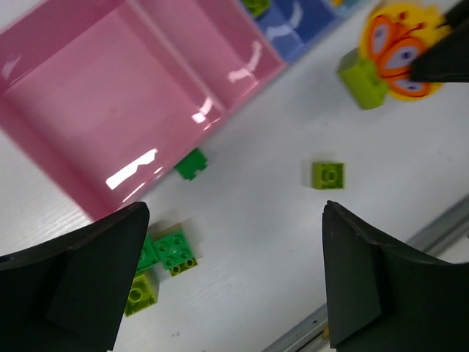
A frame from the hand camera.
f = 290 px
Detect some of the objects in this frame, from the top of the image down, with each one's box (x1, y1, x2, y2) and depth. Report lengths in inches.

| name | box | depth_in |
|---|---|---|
| pink plastic tray | [0, 0, 284, 219] | 11.9 |
| green toy block | [337, 48, 388, 109] | 7.2 |
| green toy block | [175, 149, 207, 180] | 11.7 |
| green toy block | [312, 162, 344, 190] | 13.4 |
| green toy block | [153, 228, 194, 270] | 11.4 |
| green toy block | [136, 238, 159, 274] | 11.1 |
| green toy block | [169, 258, 198, 276] | 12.1 |
| green toy block | [125, 273, 158, 317] | 10.7 |

